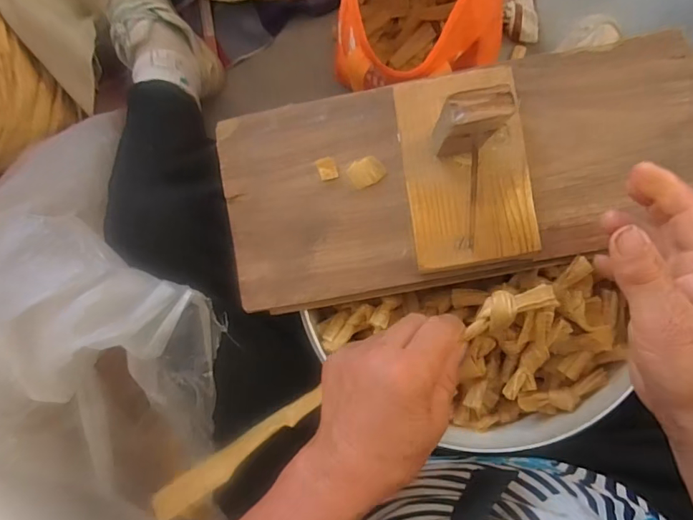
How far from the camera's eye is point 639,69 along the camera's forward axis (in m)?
0.349

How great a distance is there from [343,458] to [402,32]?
566 mm

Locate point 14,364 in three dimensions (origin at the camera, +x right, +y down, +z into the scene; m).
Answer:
(-0.252, 0.080, 0.369)

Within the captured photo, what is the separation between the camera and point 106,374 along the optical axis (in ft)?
1.660

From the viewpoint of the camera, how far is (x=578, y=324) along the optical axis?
0.385 metres

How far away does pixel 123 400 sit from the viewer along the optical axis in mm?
522

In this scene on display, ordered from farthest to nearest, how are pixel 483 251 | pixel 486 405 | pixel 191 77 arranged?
1. pixel 191 77
2. pixel 486 405
3. pixel 483 251

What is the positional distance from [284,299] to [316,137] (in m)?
0.131

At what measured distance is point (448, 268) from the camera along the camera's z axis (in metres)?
0.352

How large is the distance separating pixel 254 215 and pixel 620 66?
29.9 centimetres

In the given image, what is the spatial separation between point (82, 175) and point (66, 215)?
89mm

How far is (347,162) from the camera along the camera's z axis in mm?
382

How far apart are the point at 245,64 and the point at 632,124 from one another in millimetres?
567

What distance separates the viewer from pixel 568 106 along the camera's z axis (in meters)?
0.358

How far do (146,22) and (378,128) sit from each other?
1.357 ft

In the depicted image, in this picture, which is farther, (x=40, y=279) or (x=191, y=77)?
(x=191, y=77)

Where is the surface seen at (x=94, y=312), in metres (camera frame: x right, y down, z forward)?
(-0.182, 0.038, 0.351)

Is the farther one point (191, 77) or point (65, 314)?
point (191, 77)

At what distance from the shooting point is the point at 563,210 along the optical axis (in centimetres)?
36.6

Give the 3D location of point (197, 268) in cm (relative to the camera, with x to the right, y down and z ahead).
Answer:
(-12.4, 0.8, 40.5)

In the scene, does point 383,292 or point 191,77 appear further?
point 191,77

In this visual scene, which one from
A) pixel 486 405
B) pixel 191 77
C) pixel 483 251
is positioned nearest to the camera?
pixel 483 251

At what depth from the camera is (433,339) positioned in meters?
0.278
